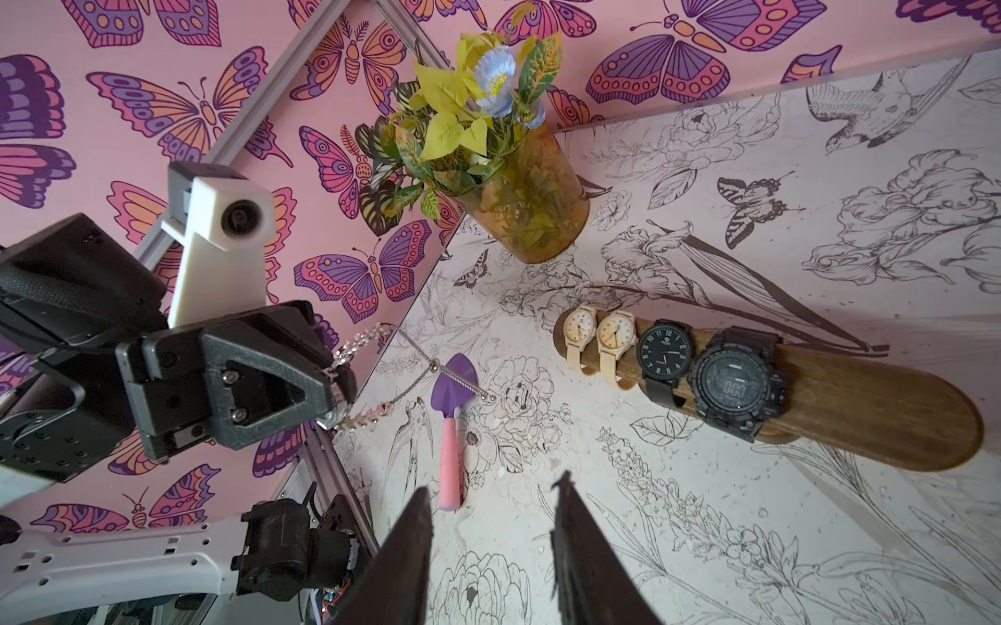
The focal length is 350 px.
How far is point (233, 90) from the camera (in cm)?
56.8
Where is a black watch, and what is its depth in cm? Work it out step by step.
Pixel: (738, 385)
Edge pixels: (727, 431), (750, 329)
Apparent size = sqrt((750 - 727)^2 + (431 - 329)^2) = 105 px
Actual size: about 6.4 cm
Depth = focal length * actual size / apparent size = 350 * 6.4 / 105 = 21.3 cm
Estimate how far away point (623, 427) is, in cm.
35.1
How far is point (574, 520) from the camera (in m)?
0.080
